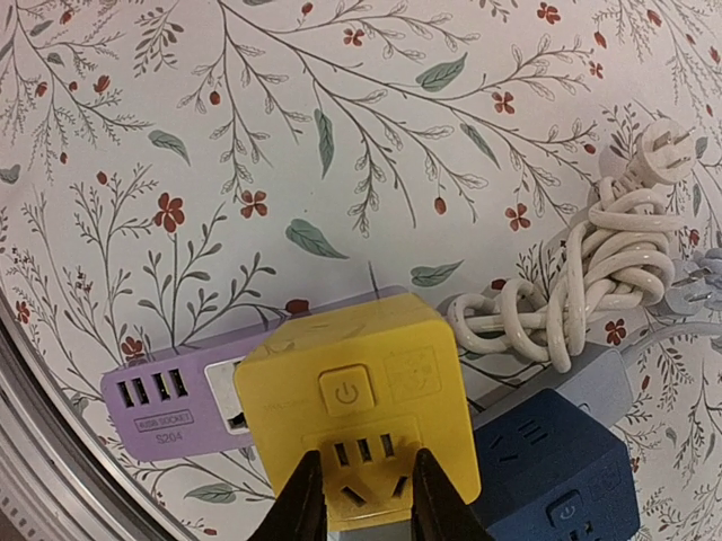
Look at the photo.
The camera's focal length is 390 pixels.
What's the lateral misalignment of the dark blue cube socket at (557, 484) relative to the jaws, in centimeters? 6.3 cm right.
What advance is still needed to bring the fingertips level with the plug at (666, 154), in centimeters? 9.1 cm.
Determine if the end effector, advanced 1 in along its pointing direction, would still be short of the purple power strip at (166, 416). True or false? True.
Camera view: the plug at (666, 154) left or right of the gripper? Right.
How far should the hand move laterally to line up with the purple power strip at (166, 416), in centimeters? 9.1 cm left.
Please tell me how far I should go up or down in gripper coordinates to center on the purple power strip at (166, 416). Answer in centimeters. 3.8 cm down.
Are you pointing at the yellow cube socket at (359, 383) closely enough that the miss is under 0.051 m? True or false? True.
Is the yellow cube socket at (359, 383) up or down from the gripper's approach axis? Up.
